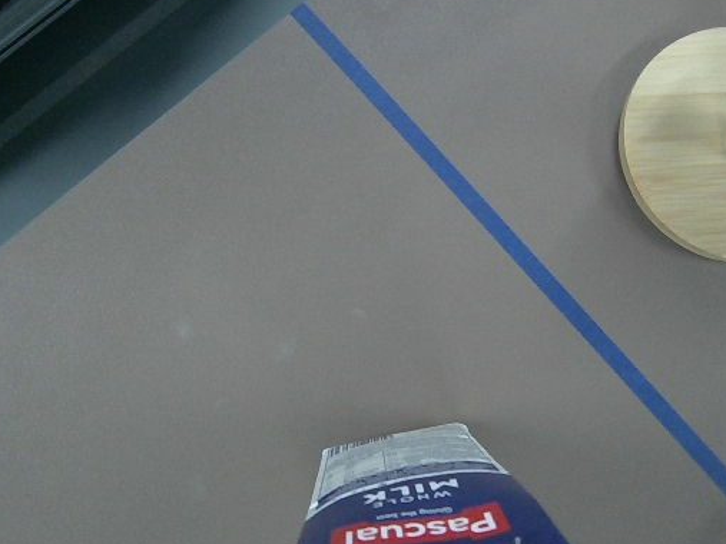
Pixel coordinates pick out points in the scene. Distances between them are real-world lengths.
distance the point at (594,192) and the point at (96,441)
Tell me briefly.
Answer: Just about 11 in.
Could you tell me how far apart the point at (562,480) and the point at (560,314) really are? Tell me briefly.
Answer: I get 3 in.
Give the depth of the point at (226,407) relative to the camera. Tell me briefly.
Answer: Depth: 13 in.
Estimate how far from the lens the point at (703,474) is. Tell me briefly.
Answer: 13 in.
